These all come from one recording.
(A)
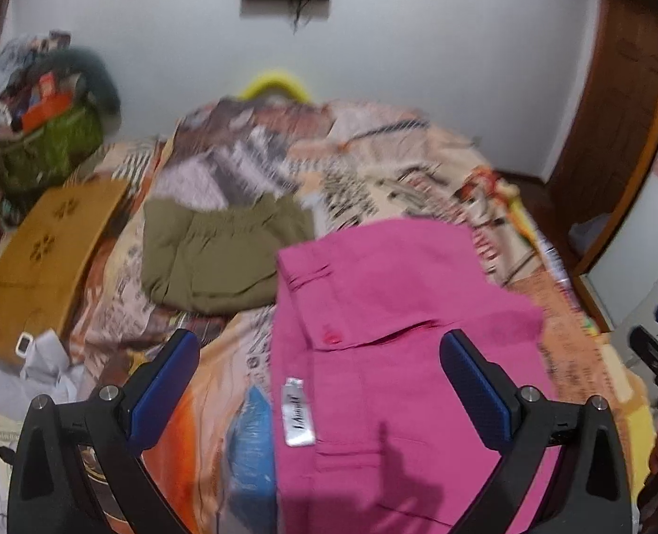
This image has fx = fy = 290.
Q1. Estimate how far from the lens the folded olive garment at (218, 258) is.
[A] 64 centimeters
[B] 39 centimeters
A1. [B]

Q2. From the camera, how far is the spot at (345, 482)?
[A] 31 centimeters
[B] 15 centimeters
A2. [B]

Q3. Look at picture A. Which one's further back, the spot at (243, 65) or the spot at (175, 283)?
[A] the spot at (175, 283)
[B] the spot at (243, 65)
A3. [B]

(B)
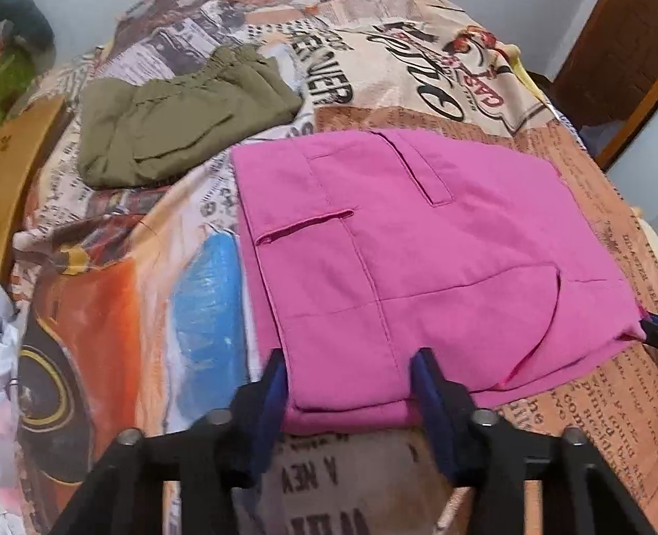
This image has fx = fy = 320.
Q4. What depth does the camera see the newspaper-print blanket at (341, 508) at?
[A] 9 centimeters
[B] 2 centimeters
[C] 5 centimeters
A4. [A]

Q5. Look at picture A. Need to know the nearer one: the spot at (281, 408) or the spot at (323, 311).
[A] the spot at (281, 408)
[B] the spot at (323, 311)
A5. [A]

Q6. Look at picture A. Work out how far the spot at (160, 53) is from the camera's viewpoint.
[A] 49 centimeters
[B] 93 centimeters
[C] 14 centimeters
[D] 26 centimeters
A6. [B]

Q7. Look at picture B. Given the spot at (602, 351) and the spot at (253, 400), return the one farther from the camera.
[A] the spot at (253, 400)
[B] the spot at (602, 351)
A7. [B]

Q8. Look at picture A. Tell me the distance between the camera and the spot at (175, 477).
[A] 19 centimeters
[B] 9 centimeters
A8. [A]

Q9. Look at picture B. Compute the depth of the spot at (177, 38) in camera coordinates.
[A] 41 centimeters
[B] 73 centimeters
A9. [A]

